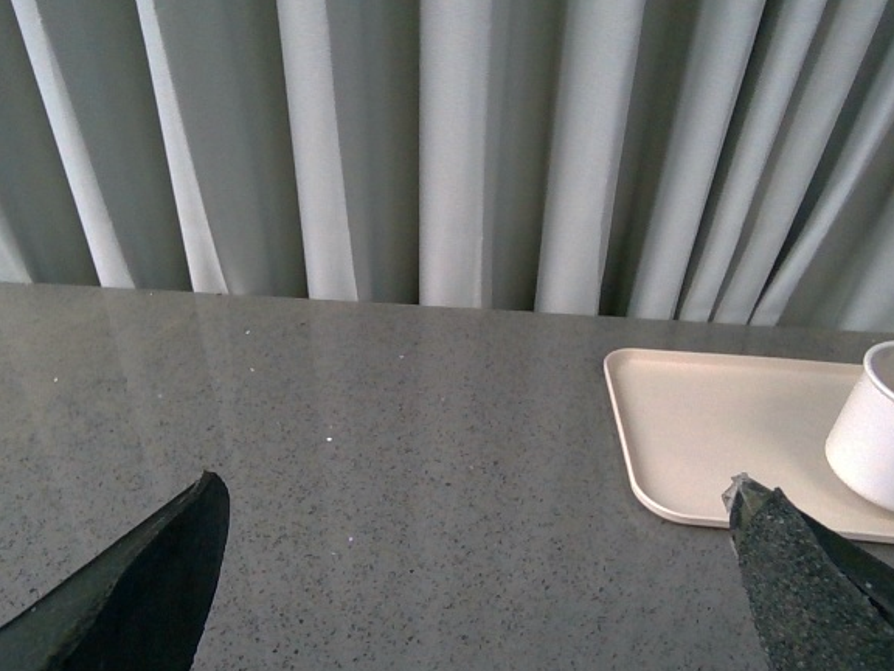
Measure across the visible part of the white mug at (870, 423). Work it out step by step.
True size ≈ 10.2 cm
Opposite edges: (870, 348), (870, 500)
Apparent size = 500 - 348 = 152 px
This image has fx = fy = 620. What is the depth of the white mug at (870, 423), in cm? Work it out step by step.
Distance from the camera = focal length * true size / apparent size = 620 * 10.2 / 152 = 41.6 cm
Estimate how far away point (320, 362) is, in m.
0.591
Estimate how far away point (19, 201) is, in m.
0.703
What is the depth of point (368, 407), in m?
0.527
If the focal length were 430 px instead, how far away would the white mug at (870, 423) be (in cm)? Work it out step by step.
Distance from the camera = focal length * true size / apparent size = 430 * 10.2 / 152 = 28.9 cm
